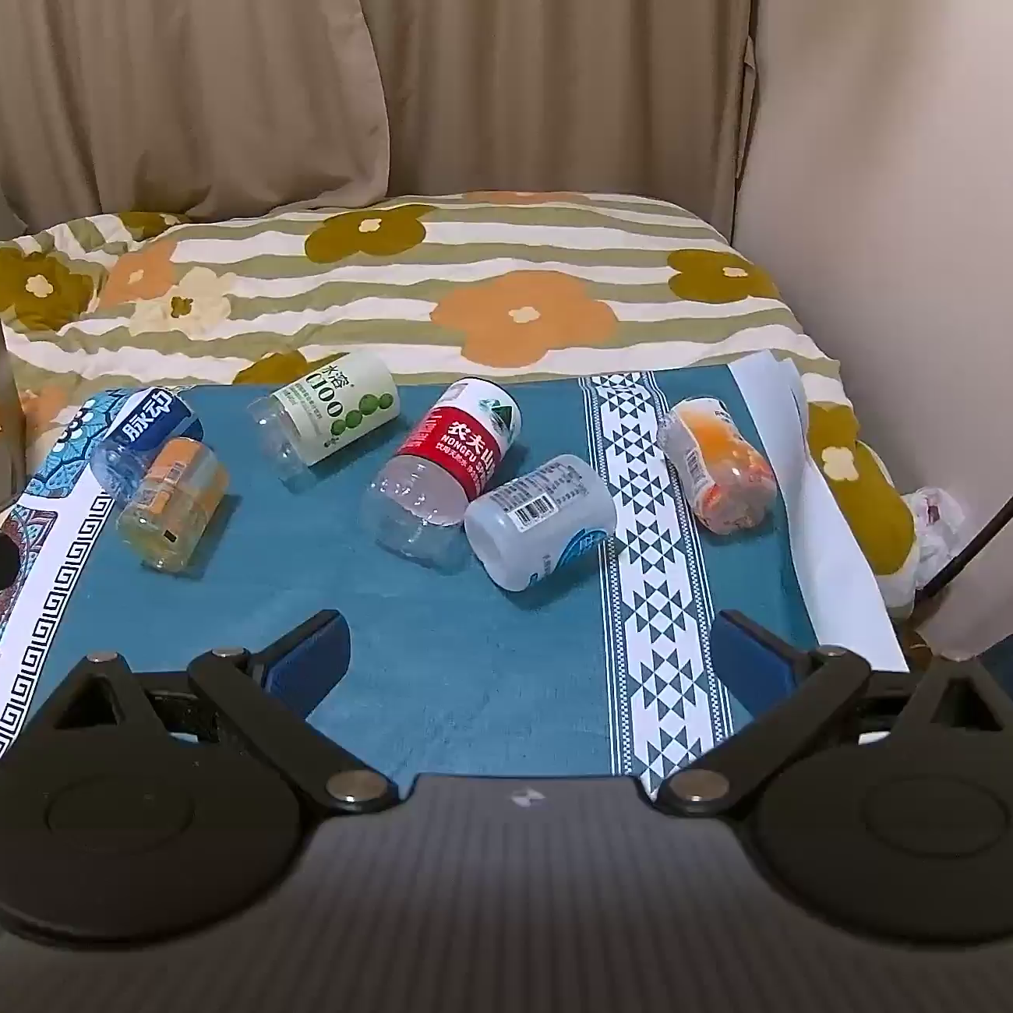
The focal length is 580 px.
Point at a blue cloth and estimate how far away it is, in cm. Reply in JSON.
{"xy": [517, 647], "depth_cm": 32.9}
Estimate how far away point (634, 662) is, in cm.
32.1
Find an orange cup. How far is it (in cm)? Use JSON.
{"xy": [718, 464], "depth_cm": 35.6}
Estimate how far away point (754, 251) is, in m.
1.285
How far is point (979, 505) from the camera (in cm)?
63.6
